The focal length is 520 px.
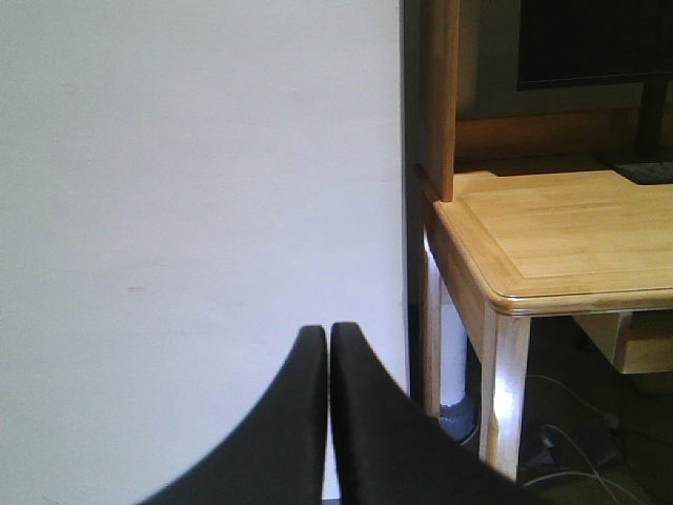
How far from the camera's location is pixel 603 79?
2.739 feet

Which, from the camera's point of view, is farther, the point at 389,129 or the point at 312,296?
the point at 312,296

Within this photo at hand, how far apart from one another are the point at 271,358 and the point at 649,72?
775mm

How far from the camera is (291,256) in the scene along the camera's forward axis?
84.5 centimetres

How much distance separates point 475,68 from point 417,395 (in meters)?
0.714

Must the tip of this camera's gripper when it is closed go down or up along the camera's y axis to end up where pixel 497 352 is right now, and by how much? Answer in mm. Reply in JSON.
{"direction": "down", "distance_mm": 104}

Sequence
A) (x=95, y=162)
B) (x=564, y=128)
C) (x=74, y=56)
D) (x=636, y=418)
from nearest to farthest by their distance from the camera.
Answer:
(x=74, y=56)
(x=95, y=162)
(x=564, y=128)
(x=636, y=418)

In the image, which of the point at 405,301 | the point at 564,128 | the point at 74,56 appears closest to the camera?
the point at 74,56

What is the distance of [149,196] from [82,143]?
0.120 metres

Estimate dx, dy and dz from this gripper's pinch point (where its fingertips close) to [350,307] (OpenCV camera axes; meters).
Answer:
(0.041, 0.100, 0.762)

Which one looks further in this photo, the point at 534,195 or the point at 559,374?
the point at 559,374

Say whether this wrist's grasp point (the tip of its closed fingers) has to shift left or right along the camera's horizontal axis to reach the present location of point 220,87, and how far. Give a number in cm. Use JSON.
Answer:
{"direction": "left", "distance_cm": 15.1}

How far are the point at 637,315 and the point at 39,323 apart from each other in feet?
2.911

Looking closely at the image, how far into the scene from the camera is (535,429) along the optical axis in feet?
4.199

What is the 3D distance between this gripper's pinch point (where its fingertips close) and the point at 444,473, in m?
0.058

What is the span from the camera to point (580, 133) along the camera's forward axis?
98.6cm

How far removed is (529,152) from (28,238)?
884mm

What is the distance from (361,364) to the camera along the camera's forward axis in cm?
9.7

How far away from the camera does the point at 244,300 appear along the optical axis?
0.875 metres

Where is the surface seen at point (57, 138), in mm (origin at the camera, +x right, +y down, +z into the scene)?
(-394, -135, 771)

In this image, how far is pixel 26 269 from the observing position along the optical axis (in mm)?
855

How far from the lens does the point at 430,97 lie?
33.69 inches

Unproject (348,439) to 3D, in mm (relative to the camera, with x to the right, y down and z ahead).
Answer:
(3, 32, 80)

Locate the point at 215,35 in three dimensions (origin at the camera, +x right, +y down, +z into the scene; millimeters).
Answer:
(-152, -268, 721)

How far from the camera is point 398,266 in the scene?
0.851 m

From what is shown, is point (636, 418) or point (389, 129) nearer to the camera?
point (389, 129)

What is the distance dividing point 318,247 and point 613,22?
22.29 inches
